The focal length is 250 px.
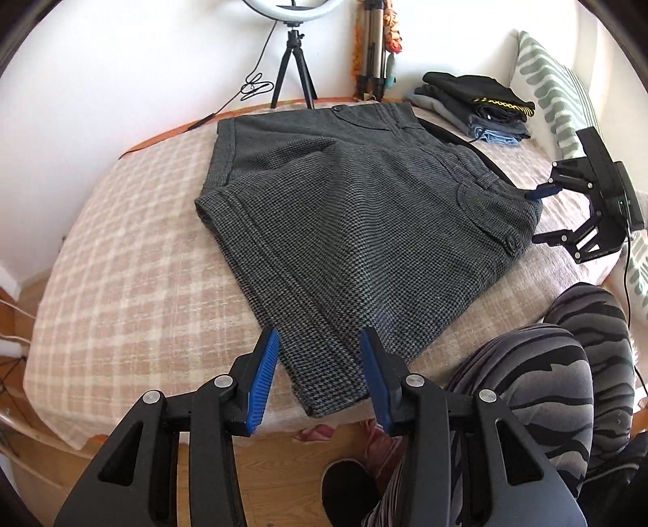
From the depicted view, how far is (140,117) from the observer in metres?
0.410

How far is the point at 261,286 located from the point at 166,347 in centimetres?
9.2

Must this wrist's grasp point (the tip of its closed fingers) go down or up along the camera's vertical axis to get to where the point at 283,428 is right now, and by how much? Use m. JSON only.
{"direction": "down", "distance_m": 0.074}

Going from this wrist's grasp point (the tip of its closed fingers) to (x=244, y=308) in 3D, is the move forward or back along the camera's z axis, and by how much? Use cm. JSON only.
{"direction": "forward", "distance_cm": 4.8}

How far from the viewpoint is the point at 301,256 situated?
187 mm

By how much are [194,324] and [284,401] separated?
0.295 ft

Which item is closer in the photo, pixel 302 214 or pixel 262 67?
pixel 302 214

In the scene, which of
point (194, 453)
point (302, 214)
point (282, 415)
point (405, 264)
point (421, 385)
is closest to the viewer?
point (194, 453)

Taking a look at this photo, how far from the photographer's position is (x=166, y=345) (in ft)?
0.521

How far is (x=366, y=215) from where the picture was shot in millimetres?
186

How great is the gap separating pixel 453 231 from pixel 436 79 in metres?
0.508

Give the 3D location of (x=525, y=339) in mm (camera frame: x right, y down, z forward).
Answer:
(132, 45, 114)

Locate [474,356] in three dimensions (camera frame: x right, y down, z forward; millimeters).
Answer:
(110, 63, 144)

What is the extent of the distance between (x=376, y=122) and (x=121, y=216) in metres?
0.429

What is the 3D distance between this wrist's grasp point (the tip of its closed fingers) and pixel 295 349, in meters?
0.021

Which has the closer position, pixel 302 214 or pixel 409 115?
pixel 302 214

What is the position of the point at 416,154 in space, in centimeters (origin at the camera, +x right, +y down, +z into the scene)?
(12.3, -14.5, 27.4)

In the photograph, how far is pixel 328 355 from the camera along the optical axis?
133mm

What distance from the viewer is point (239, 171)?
0.899 ft

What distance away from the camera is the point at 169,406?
0.210 ft

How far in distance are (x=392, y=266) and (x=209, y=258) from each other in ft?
0.509

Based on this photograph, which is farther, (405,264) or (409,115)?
(409,115)

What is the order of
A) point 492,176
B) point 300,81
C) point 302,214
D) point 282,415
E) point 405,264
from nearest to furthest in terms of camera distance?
1. point 282,415
2. point 405,264
3. point 302,214
4. point 492,176
5. point 300,81

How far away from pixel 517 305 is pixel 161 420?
264mm

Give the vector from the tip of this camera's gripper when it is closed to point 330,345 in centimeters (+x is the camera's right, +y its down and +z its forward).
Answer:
(0.6, 0.9, 0.6)

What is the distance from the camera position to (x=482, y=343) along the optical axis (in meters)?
0.157

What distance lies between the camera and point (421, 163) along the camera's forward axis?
26.8cm
